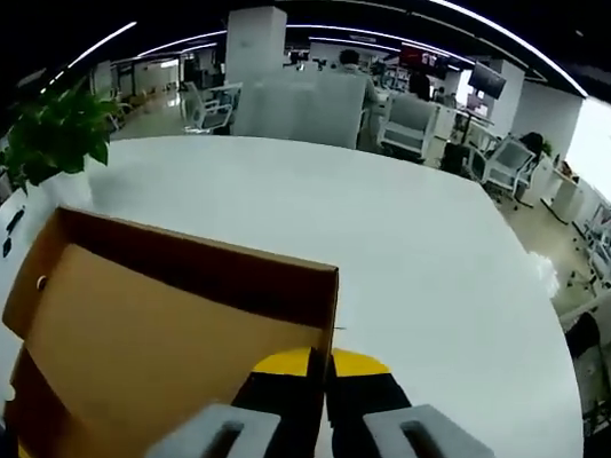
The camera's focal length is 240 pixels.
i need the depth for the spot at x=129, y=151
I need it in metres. I'd estimate 0.713 metres.
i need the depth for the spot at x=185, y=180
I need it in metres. I'd estimate 0.520 metres.
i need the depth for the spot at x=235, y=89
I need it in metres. I'd estimate 2.672 metres.
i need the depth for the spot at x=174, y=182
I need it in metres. I'd estimate 0.512 metres.
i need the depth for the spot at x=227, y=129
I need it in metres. I'd estimate 2.401 metres.
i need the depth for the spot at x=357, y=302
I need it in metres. I'd estimate 0.293 metres.
